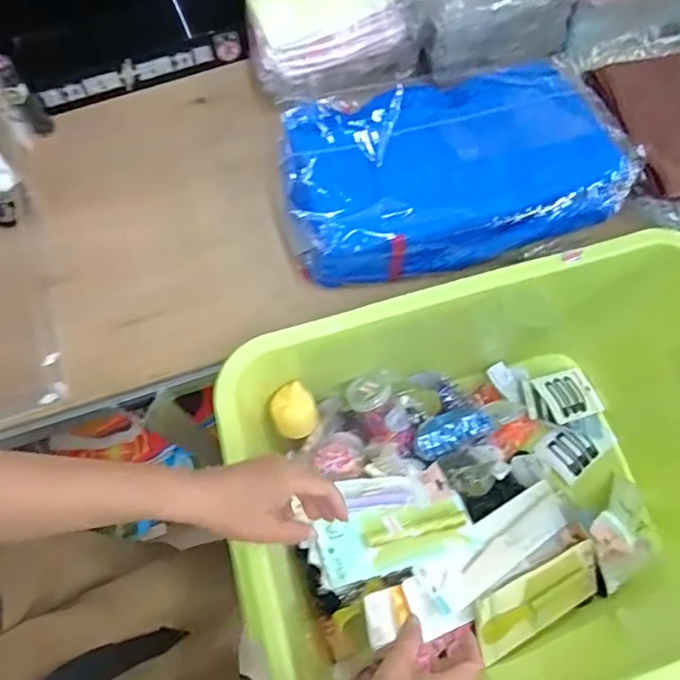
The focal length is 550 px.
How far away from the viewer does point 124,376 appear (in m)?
0.581

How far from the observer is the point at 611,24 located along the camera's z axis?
26.50 inches

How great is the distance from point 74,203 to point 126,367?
22.2cm

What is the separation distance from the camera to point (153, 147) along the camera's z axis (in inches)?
26.98

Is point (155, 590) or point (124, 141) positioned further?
point (124, 141)

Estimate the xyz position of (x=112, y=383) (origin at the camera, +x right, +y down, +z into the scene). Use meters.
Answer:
(-0.237, 0.046, 0.578)

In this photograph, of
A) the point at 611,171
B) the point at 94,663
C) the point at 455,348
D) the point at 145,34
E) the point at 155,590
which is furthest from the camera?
the point at 145,34

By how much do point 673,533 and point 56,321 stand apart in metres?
0.830

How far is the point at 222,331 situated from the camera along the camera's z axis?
0.597 m

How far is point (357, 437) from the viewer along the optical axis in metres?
0.698

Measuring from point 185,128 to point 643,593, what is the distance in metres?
0.853

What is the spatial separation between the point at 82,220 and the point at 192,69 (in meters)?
0.246

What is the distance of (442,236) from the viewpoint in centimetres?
56.3

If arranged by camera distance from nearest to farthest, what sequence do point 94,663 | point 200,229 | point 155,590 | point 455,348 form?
point 94,663, point 155,590, point 200,229, point 455,348

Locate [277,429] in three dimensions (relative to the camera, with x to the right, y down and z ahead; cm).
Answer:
(-7.1, 10.3, 63.4)

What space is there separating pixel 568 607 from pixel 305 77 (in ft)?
2.300

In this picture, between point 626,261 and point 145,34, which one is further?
point 145,34

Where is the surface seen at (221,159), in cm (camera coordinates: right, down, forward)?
(-14.5, -22.1, 67.7)

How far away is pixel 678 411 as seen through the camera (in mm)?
789

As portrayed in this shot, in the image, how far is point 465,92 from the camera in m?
0.607

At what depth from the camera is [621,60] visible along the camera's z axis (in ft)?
2.184

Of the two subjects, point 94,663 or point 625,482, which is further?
point 625,482

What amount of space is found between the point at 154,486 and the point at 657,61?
74.0 cm
